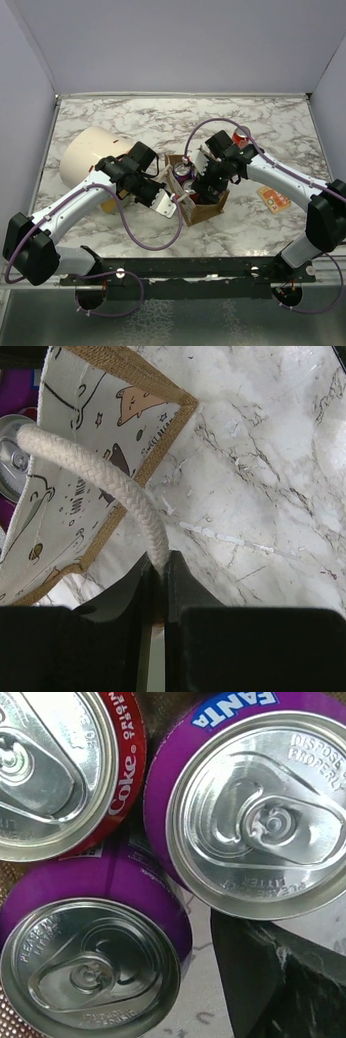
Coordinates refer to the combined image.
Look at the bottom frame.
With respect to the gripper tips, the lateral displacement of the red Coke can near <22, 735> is 0.017 m left.
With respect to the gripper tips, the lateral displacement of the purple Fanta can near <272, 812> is 0.044 m right.
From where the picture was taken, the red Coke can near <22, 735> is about 0.095 m away.
